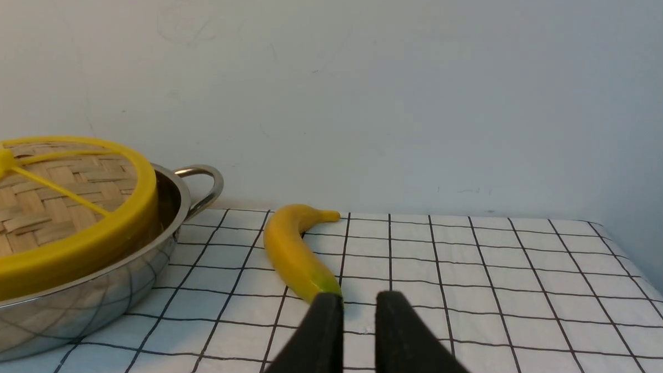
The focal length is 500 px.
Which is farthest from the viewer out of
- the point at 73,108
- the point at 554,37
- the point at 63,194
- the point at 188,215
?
the point at 73,108

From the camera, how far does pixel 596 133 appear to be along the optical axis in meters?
0.56

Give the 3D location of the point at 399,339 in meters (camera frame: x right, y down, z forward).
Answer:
(0.013, 0.028, 0.092)

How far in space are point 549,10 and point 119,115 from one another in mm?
476

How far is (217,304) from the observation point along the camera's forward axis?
0.44 m

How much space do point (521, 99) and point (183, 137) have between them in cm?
38.3

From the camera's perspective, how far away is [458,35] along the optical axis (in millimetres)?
527

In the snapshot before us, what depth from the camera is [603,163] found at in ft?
1.89

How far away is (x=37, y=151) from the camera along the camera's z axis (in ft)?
1.50

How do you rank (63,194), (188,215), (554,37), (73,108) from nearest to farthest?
1. (63,194)
2. (188,215)
3. (554,37)
4. (73,108)

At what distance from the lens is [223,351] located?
390mm

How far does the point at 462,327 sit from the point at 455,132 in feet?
0.77

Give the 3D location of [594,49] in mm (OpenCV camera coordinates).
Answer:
(274, -142, 525)

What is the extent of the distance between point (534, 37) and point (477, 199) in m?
0.19

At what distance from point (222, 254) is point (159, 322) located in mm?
110

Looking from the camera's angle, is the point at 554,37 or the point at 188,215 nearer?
the point at 188,215

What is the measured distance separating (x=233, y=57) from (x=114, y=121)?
15.9 cm

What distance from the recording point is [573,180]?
588 millimetres

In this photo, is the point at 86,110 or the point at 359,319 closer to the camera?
the point at 359,319

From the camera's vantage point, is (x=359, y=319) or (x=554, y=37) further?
(x=554, y=37)

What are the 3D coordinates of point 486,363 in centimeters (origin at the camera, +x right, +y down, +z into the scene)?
(11.9, 13.6, 38.4)

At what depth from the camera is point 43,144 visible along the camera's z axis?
0.48 metres

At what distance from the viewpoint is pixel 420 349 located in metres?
0.09
